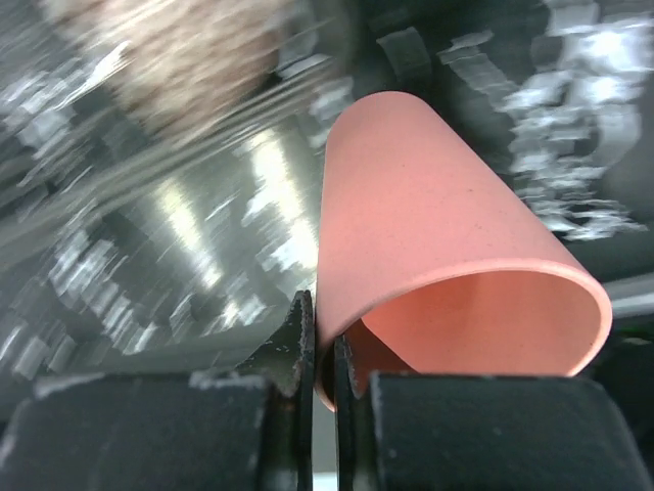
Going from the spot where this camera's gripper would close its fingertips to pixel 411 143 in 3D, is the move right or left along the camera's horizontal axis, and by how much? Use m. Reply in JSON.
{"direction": "right", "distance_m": 0.030}

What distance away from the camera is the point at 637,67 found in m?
0.189

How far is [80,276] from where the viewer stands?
0.311m

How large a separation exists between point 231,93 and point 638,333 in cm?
27.4

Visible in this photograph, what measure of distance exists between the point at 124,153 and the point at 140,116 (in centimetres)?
3.0

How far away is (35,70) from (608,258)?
1.203 ft

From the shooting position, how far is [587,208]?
21.8cm

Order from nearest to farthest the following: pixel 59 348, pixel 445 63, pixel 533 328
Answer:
pixel 533 328, pixel 445 63, pixel 59 348

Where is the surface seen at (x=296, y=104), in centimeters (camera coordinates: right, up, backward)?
(-2.0, 8.2, -22.7)

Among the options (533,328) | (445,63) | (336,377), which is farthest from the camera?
(445,63)

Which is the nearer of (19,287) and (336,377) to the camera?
(336,377)

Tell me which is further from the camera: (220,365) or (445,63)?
(220,365)

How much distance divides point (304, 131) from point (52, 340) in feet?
0.967

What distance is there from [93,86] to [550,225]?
0.944 ft

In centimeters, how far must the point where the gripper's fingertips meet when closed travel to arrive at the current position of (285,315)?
14.4

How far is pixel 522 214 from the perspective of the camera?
0.106 metres

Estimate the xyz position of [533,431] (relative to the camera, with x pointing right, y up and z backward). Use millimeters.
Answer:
(16, -14, -30)

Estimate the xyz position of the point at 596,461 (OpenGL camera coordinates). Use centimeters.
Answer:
(1.9, -1.6, -2.9)

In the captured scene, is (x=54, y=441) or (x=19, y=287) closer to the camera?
(x=54, y=441)

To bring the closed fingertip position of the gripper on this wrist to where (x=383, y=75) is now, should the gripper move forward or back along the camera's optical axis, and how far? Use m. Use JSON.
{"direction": "forward", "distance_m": 0.063}

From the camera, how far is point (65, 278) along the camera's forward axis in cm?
31.5

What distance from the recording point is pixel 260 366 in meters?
0.081

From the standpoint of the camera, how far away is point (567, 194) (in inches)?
8.56

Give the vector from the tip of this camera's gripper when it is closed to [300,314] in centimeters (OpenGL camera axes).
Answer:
(-0.7, 0.1, 3.2)

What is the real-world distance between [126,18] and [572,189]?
268 millimetres

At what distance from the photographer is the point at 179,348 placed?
321mm

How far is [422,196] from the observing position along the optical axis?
11.1 centimetres
